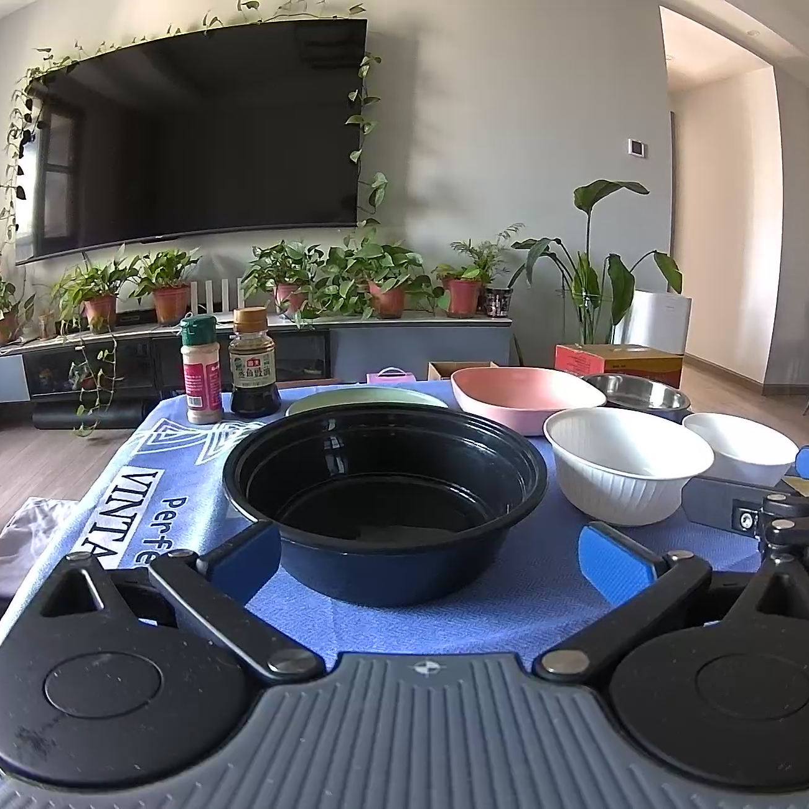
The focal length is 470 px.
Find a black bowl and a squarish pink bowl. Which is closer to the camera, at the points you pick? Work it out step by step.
Black bowl: at (390, 504), depth ~ 26.3 cm
Squarish pink bowl: at (552, 391), depth ~ 43.6 cm
Depths: 26.3 < 43.6
Closer to the camera: black bowl
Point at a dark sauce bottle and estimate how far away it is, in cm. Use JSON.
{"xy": [252, 349], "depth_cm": 38.0}
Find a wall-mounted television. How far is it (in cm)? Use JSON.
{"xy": [224, 130], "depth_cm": 128.6}
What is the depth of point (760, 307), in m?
2.177
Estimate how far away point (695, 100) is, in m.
2.181
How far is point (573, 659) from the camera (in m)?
0.061
